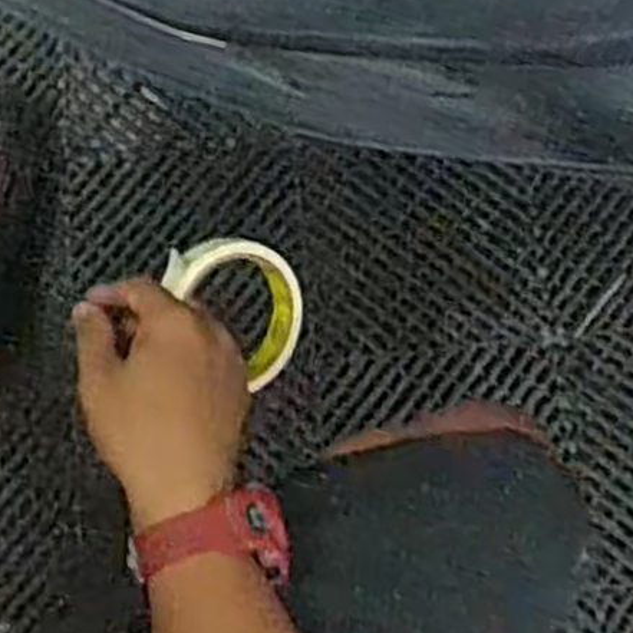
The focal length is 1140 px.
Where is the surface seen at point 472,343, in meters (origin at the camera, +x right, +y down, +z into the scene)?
(0.131, 0.021, 0.954)

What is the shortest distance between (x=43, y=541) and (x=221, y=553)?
0.42 metres

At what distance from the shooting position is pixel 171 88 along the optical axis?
40.08 inches

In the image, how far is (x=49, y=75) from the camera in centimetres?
101.1

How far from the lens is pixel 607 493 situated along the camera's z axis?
0.93 m

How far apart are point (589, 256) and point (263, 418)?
305 millimetres

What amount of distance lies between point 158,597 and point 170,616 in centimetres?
1.2

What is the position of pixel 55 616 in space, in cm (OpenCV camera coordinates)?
(-20.4, 23.2, 94.0)

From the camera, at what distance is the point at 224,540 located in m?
0.58

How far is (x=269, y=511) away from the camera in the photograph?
23.57 inches

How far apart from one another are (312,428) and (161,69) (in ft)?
1.16

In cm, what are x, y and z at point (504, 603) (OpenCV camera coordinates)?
(14.9, 22.4, 93.0)

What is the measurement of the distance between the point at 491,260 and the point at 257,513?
0.43 meters

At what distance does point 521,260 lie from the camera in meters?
0.96

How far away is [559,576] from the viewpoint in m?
0.92

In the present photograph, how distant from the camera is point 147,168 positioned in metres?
1.00

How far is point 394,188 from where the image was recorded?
0.98 metres

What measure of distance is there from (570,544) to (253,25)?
1.997 ft
